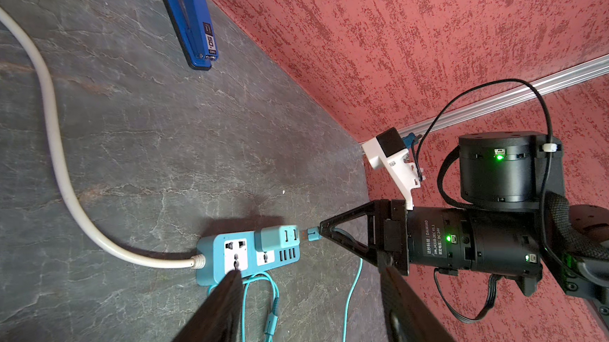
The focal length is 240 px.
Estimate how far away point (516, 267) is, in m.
0.205
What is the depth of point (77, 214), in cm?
18.9
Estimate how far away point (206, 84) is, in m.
0.355
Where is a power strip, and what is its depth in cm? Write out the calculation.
Position in the image: (263, 250)
Edges: (206, 261), (299, 244)
Apparent span = √((299 − 206)² + (261 − 244)²) = 95 px
Real span ≈ 11.0 cm
Distance from the camera = focal length × real span / apparent span = 240 × 11.0 / 95 = 27.8 cm
